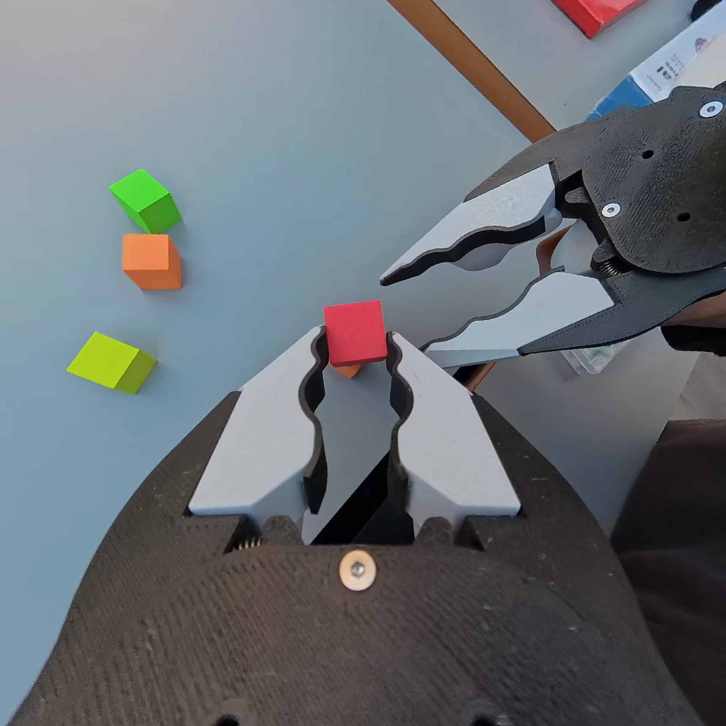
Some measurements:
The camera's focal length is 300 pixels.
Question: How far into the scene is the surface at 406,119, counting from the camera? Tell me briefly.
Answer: It's 30.3 centimeters away.

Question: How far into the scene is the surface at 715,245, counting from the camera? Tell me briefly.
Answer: It's 10.9 centimeters away.

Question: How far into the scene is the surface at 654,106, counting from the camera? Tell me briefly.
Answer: It's 12.2 centimeters away.

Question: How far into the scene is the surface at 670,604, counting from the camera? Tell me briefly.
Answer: It's 17.8 centimeters away.

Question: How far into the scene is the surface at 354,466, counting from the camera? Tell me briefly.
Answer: It's 21.2 centimeters away.

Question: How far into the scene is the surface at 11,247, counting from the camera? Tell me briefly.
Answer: It's 19.7 centimeters away.

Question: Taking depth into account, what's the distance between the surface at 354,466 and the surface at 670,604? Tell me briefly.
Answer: 20.1 centimeters or so.

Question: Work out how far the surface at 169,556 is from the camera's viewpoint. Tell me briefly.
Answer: Close to 5.5 centimeters.

